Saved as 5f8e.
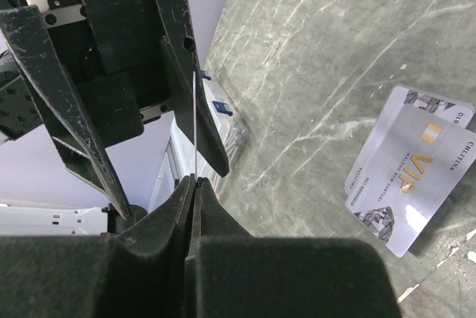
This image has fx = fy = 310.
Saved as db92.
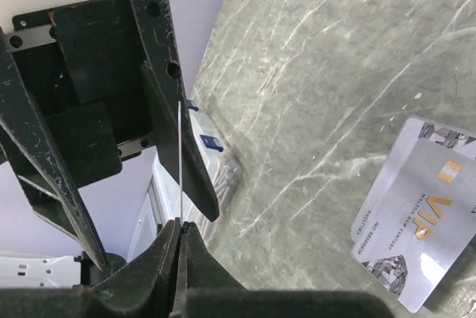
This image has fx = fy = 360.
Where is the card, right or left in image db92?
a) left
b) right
b
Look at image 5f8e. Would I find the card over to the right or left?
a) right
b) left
a
